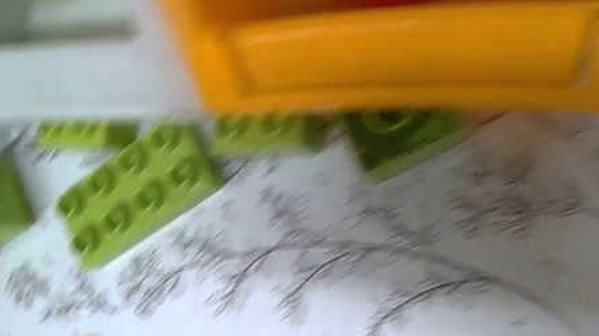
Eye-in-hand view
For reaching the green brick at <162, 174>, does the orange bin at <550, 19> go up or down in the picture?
down

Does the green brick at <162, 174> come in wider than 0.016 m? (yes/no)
yes

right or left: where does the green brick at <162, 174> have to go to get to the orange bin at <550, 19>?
right

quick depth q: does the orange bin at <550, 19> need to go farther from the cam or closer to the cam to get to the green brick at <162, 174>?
farther

